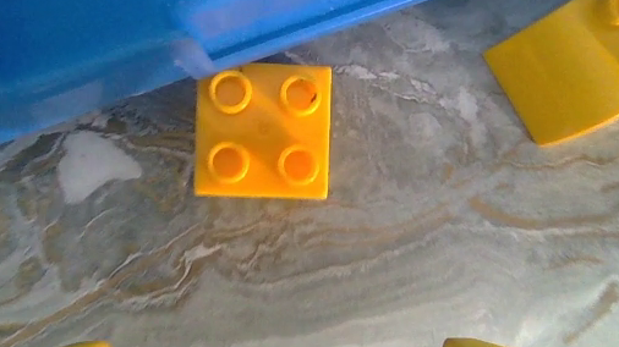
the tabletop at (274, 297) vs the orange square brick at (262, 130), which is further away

the tabletop

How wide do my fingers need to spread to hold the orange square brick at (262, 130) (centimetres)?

3.2 cm

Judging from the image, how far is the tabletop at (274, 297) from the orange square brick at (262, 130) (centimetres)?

4.9 cm

